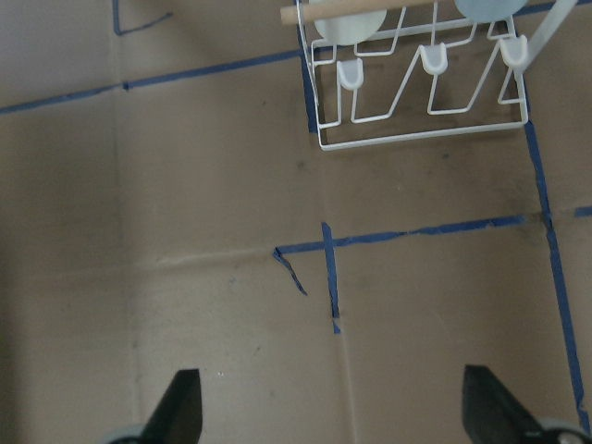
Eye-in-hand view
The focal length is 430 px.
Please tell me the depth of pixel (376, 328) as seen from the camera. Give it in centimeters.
Approximately 47.9 cm.
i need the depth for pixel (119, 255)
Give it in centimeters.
That's 53.2 cm.
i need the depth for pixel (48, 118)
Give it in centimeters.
56.8 cm from the camera.
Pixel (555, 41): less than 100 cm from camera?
Yes.
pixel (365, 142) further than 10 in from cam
Yes.
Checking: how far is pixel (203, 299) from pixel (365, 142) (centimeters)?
Around 26.5 cm, point to point.
